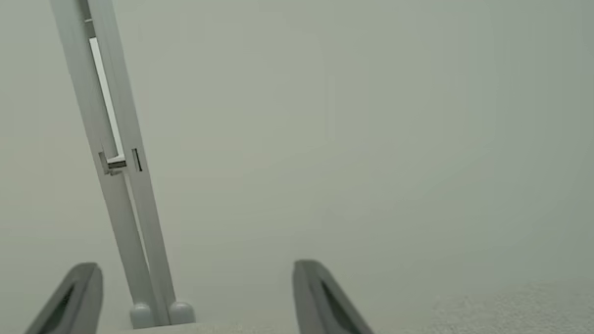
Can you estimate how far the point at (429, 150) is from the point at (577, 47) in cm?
21.9

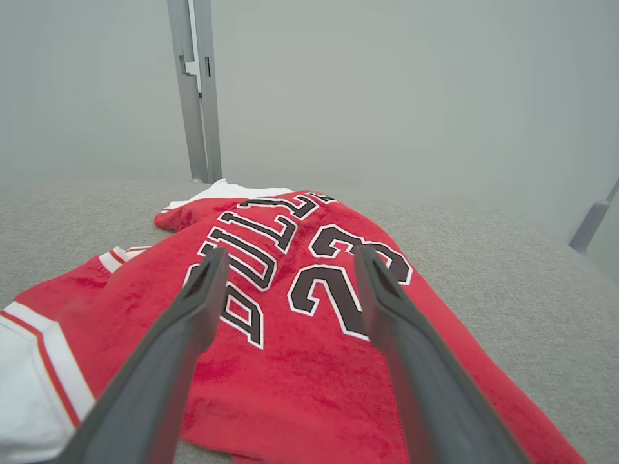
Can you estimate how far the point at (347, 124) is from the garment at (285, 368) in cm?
59.9

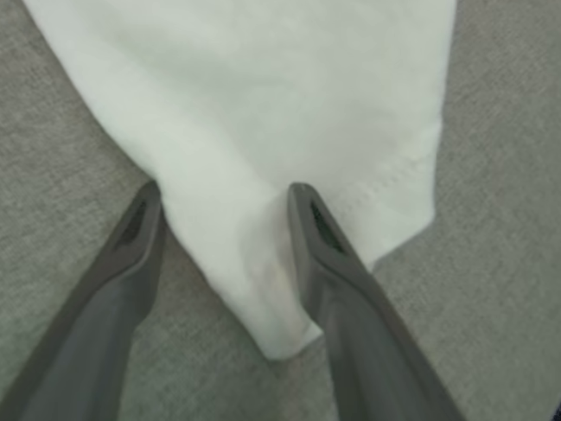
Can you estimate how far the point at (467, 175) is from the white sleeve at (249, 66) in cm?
7.7

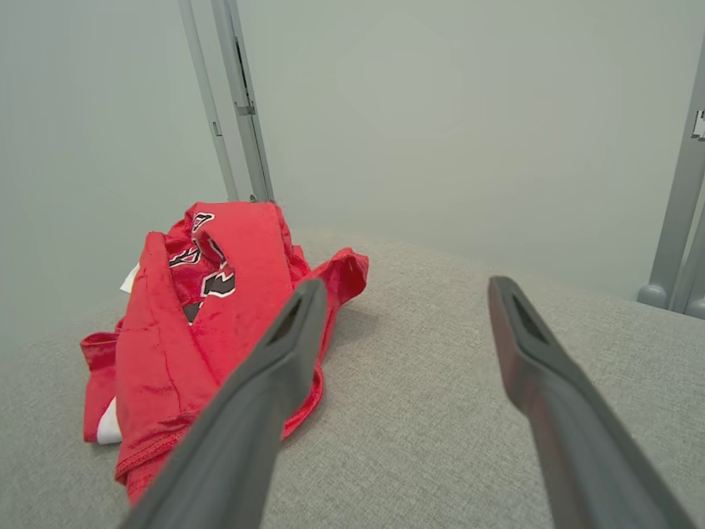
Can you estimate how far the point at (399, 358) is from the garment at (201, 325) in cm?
15.7

